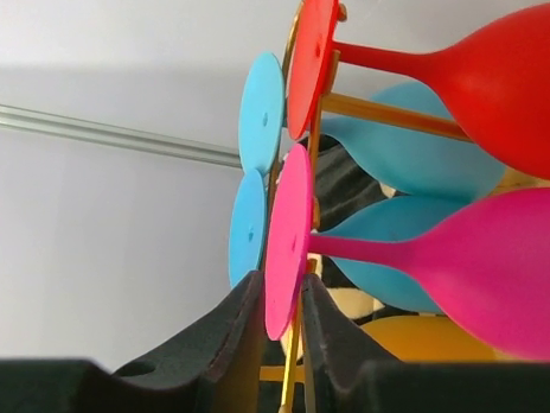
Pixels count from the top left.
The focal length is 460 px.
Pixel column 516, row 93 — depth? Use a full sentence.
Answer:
From where the picture was taken, pixel column 516, row 93 is about 7.0 inches away.
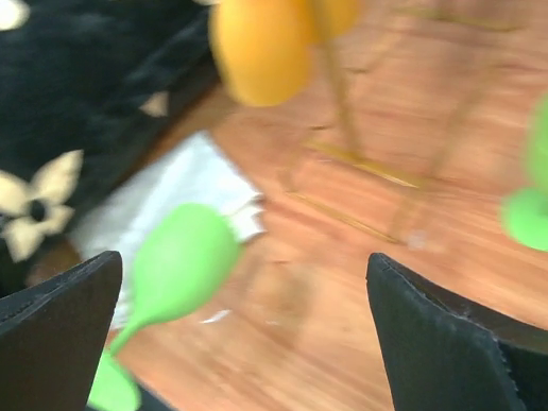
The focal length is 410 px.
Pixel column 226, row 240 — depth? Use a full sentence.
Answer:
From where the picture was taken, pixel column 226, row 240 is about 14.3 inches away.
